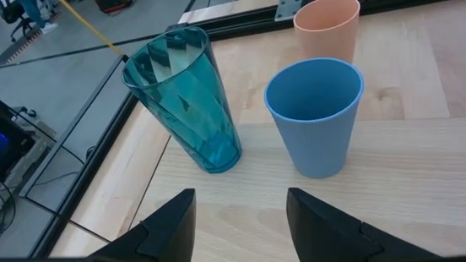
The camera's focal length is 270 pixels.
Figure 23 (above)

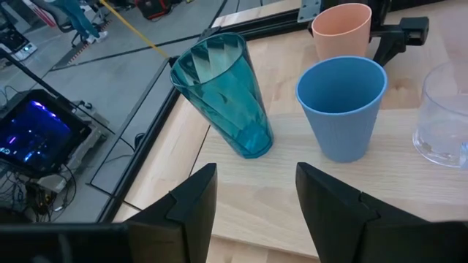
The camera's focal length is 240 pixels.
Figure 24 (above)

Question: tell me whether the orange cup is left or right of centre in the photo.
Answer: right

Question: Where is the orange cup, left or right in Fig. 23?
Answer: right

